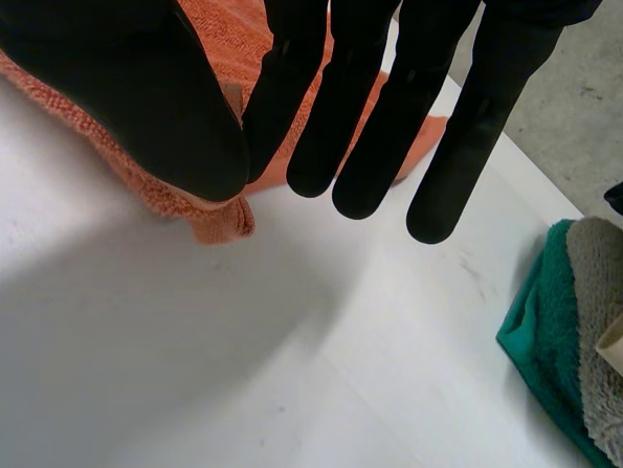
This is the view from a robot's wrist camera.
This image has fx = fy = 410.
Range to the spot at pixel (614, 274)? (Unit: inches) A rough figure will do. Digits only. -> 10
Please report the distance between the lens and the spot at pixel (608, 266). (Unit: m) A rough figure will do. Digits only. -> 0.27
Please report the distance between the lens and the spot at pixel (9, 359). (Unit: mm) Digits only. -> 117
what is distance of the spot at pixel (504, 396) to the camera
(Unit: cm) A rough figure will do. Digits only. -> 24
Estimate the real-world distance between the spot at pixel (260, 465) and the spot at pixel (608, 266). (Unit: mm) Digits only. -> 254
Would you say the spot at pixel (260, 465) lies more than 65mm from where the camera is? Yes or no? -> Yes.
